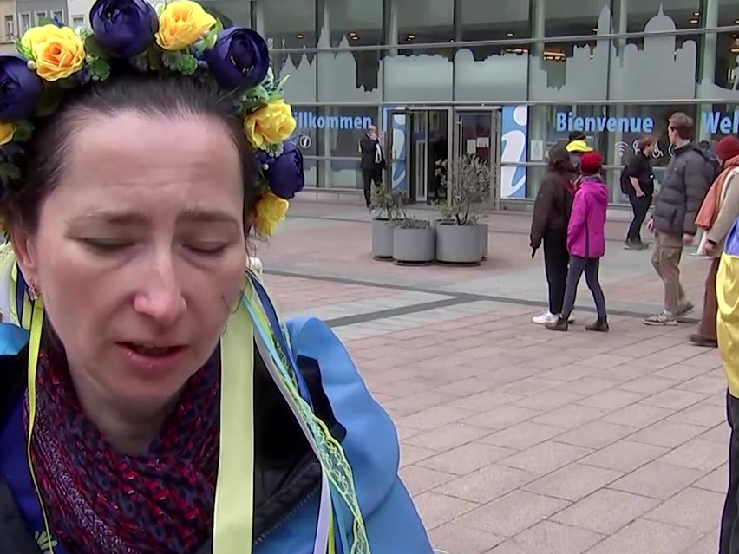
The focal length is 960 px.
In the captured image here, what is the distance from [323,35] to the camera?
2223cm

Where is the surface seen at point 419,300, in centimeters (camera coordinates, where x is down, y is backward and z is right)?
(24, -979, 51)

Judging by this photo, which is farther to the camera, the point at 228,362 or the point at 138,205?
the point at 228,362

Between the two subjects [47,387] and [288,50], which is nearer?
[47,387]

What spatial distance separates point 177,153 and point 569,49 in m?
19.0

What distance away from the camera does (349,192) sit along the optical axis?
22077mm

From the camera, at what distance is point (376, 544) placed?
1.28 meters

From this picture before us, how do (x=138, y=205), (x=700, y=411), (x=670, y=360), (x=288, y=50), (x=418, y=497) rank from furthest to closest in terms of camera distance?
(x=288, y=50) → (x=670, y=360) → (x=700, y=411) → (x=418, y=497) → (x=138, y=205)

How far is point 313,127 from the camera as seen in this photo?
22693mm

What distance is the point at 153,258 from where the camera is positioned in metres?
1.11

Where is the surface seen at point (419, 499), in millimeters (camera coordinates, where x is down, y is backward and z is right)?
(1047, -4513, 234)

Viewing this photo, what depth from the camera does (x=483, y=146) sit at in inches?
785

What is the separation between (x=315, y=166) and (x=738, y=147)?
15251mm

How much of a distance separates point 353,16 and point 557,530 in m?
19.0

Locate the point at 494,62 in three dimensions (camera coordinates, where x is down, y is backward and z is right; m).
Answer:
(-4.43, -19.97, 2.59)

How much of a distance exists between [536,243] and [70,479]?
7864 millimetres

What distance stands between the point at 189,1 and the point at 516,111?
1883 cm

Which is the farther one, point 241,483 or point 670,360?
point 670,360

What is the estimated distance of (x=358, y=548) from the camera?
1.25 metres

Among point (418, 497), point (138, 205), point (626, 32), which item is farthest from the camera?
point (626, 32)

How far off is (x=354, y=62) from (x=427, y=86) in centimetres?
202

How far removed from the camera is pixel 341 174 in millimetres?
22360

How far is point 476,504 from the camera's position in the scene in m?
4.46
